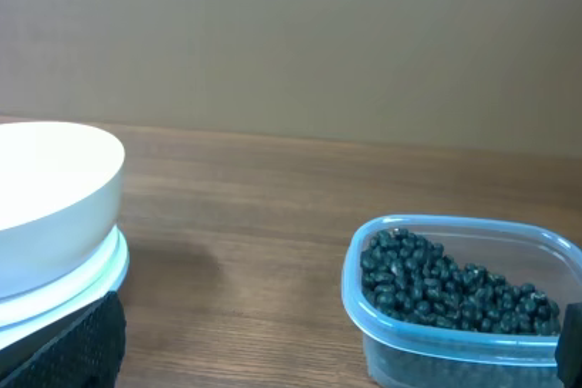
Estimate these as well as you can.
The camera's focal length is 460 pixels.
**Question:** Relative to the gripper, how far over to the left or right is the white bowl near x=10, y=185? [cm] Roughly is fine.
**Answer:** left 28

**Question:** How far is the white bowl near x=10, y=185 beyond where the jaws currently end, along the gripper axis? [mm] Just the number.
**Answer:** 254

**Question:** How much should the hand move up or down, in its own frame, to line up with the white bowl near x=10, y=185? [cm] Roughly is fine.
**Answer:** down 11

